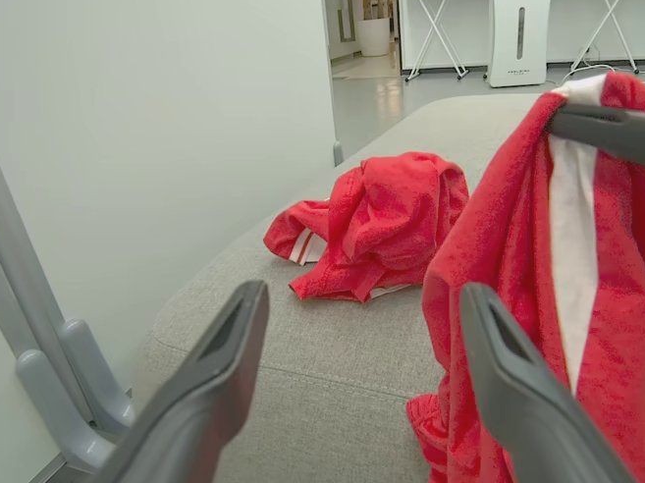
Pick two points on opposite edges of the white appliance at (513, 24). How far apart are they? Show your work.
Real span ≈ 30.9 cm
Edge pixels: (491, 23), (547, 26)
Apparent span = √((547 - 491)² + (26 - 23)²) = 56 px
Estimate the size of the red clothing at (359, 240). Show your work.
Real span ≈ 16.5 cm
Edge pixels: (291, 282), (463, 179)
Apparent span = √((463 - 291)² + (282 - 179)²) = 200 px
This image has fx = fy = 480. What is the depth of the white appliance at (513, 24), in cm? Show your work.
Distance = focal length × real span / apparent span = 480 × 30.9 / 56 = 264.9 cm
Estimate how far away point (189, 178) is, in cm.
80.7
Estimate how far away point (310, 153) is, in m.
1.20
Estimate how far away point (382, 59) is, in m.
4.22
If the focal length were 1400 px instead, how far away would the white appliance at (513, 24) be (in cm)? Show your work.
Distance = focal length × real span / apparent span = 1400 × 30.9 / 56 = 772.5 cm
